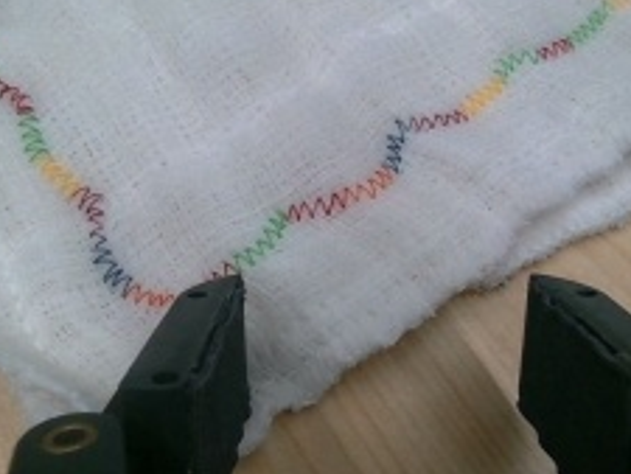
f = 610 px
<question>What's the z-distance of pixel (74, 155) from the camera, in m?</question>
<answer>0.107 m</answer>
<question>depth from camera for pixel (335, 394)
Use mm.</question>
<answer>108 mm</answer>
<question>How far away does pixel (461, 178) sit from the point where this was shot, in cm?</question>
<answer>12.6 cm</answer>
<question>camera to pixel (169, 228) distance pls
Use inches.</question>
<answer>4.0 in</answer>
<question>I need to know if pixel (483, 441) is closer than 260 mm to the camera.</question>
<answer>Yes</answer>
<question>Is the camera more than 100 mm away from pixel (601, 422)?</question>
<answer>No</answer>
